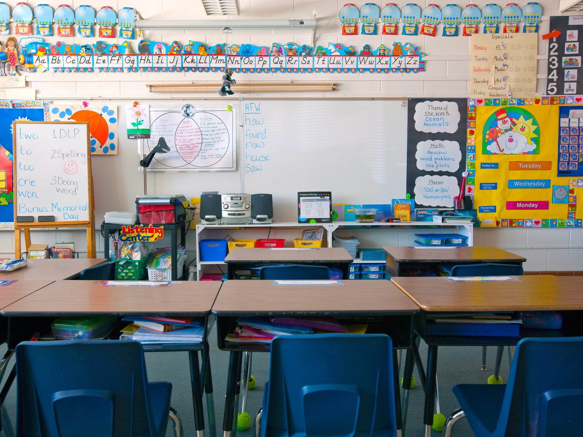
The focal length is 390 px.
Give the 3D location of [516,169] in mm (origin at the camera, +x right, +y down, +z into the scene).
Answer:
(2410, -525, 4176)

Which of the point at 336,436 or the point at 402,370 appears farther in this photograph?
the point at 402,370

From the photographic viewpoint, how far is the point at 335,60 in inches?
161

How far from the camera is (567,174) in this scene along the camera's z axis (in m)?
4.18

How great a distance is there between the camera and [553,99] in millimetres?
4145

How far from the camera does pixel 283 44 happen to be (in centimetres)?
410

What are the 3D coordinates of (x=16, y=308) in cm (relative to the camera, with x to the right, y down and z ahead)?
(-96, 31, 136)

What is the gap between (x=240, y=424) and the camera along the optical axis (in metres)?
1.83

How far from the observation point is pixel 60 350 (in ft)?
3.38

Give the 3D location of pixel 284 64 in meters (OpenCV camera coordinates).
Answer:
(-0.07, -1.62, 4.10)

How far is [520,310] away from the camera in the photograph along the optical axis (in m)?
1.39

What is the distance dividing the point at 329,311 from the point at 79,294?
1.02 meters

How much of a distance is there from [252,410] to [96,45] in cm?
390

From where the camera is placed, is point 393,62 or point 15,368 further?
point 393,62

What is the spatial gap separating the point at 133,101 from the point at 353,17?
2.47 meters

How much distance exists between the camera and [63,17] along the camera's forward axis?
402 cm

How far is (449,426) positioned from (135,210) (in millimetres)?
3700

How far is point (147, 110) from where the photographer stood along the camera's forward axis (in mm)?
4085

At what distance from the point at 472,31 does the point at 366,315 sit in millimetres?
3939

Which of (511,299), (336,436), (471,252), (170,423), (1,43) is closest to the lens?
(336,436)

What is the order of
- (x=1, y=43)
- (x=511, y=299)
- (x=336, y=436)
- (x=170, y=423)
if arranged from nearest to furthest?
(x=336, y=436) < (x=511, y=299) < (x=170, y=423) < (x=1, y=43)

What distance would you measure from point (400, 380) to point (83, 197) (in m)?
3.24

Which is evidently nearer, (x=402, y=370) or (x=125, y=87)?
(x=402, y=370)
